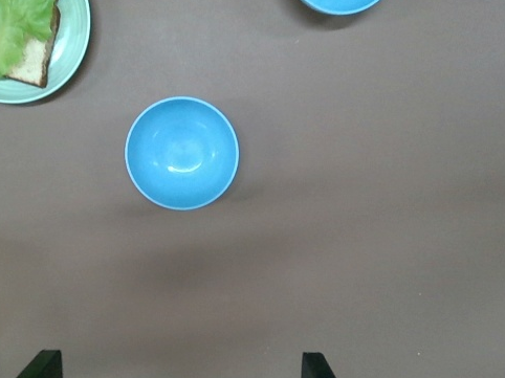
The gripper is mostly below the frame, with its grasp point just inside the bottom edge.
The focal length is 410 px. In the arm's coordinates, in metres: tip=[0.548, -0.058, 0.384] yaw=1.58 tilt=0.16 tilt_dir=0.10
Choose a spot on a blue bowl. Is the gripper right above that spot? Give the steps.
Blue bowl: pixel (181, 146)
Spot straight below the gripper: (196, 186)
Gap right in the image: about -0.018 m
Gap up in the image: about 0.050 m
Image right, in the arm's axes = (cos(yaw), sin(yaw)) = (cos(1.58), sin(1.58)) = (-0.009, 1.000)
Image up, in the arm's axes = (-sin(yaw), cos(yaw)) = (-1.000, -0.009)
Move = gap right * image right + gap up * image up = -0.018 * (-0.009, 1.000) + 0.050 * (-1.000, -0.009) = (-0.050, -0.018) m
Target = tip + move = (0.548, -0.058) + (-0.050, -0.018) = (0.498, -0.076) m
Length of the move = sqrt((-0.050)^2 + (-0.018)^2) = 0.053 m
Lined up (within 0.02 m)? 0.053 >= 0.02, so no
